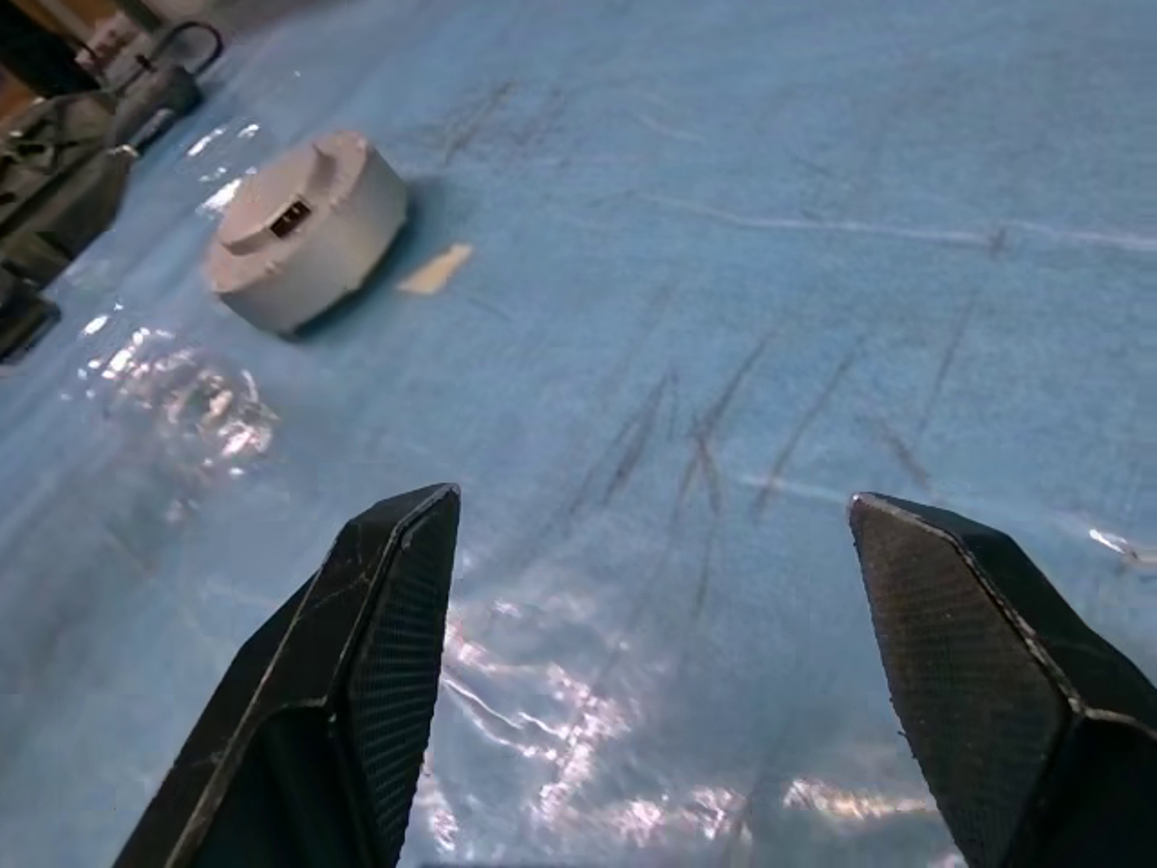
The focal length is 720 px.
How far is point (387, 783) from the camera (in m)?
0.070
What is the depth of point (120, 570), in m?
0.270
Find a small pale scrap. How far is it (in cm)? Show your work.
Position in the image: (429, 270)
Edges: (410, 291), (473, 248)
Size in the image = √((473 − 410)² + (291 − 248)²) = 76 px
Actual size ≈ 2.9 cm
Depth = focal length × actual size ÷ size in the image = 720 × 2.9 ÷ 76 = 27.5 cm
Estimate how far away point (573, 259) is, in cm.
23.1
